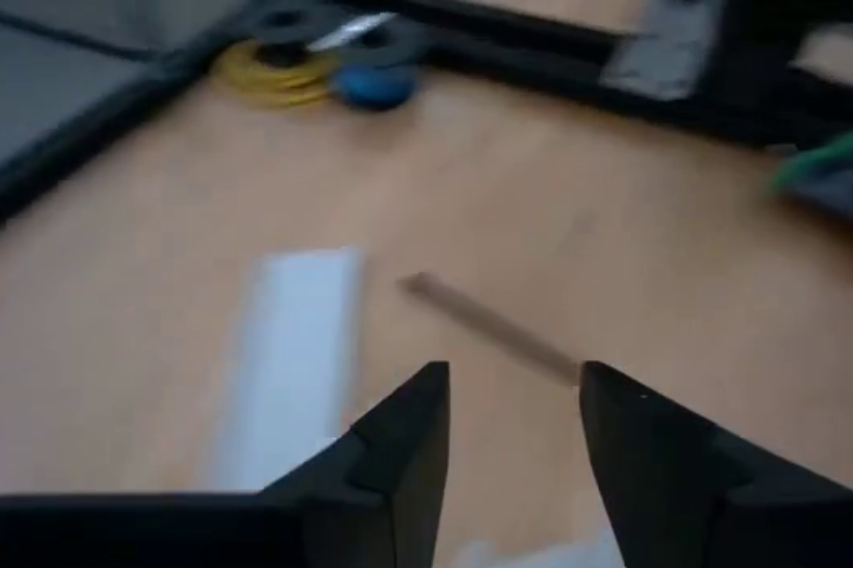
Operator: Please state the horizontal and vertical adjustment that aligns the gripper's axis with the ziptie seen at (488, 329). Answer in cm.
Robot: Left 0.3 cm / down 4.6 cm
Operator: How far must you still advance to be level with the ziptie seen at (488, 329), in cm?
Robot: 13.5 cm
